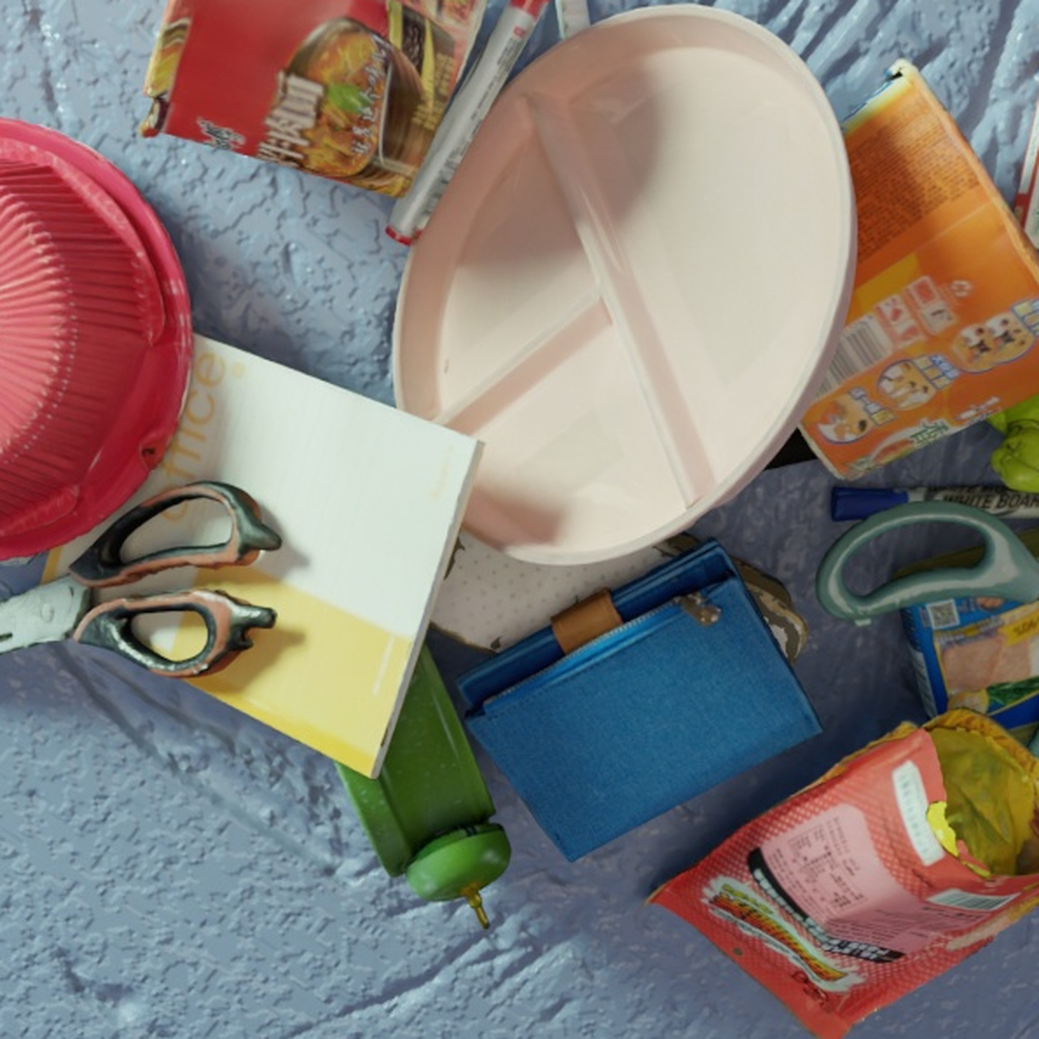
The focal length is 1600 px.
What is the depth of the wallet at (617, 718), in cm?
69.7
